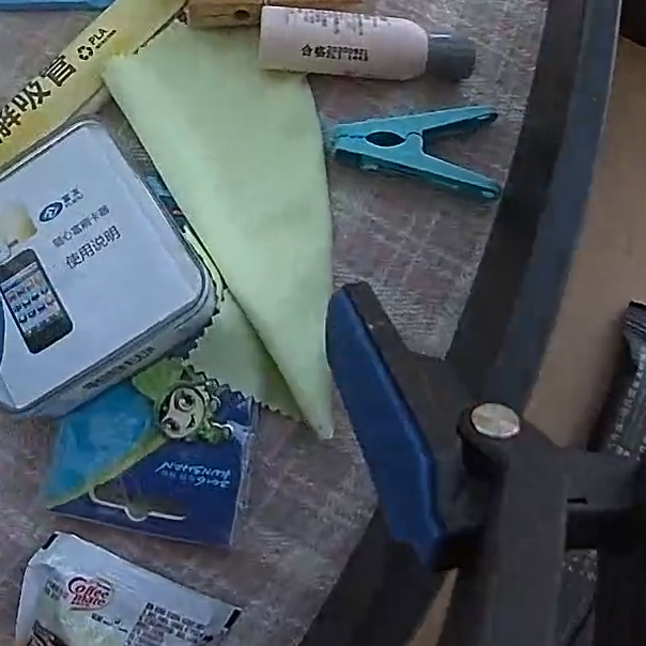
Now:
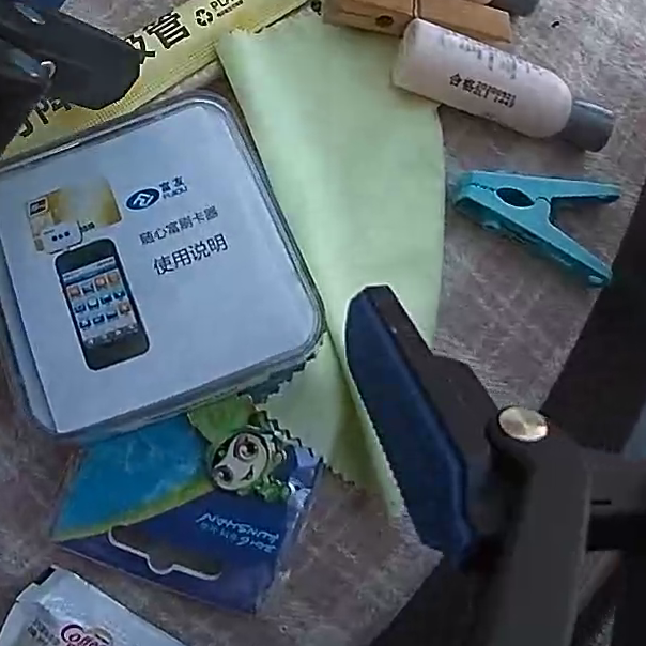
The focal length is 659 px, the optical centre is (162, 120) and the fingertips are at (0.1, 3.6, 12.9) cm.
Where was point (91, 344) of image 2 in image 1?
[29, 334]
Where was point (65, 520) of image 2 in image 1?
[54, 488]
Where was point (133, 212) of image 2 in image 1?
[45, 224]
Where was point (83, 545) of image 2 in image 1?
[73, 508]
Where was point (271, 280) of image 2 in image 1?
[159, 253]
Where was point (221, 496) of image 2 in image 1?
[174, 445]
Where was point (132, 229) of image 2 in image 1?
[46, 237]
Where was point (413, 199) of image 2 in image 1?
[292, 161]
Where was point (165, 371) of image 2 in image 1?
[89, 344]
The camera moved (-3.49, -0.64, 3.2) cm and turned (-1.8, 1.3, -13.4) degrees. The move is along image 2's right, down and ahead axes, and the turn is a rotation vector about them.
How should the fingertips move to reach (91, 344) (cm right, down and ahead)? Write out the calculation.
Same point in image 1: (29, 334)
Lens distortion: large, but it has little effect on this depth
Corrected for the turn = (29, 334) rotated by (1.8, -1.3, 13.4) degrees = (-29, 275)
Parallax in x = -29 - 91 = -120 px
Pixels from centre = -29 - 162 = -191 px
Depth = (focal length × move right - pixels from centre × move ahead) / parallax = (659 × (-3.49) - (-191) × 3.2) / (-120) = (-2299.91 - (-611.2)) / (-120) = -1688.71 / (-120) = 14.1 cm
Right of the camera ≈ -1.6 cm
Down from the camera ≈ 5.0 cm
From the fingertips = (right, down, depth) - fingertips = (-1.6, 5.0, 14.1) - (0.1, 3.6, 12.9) = (-1.7, 1.4, 1.2) cm
Between the fingers? maybe
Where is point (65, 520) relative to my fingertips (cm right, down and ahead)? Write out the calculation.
Same point in image 1: (54, 488)
Lens distortion: too large to triangulate
Depth ≈ 13.6 cm
Right of the camera ≈ -2.3 cm
Down from the camera ≈ 9.6 cm
From the fingertips = (right, down, depth) - fingertips = (-2.3, 9.6, 13.6) - (0.1, 3.6, 12.9) = (-2.4, 6.0, 0.7) cm
Between the fingers? no
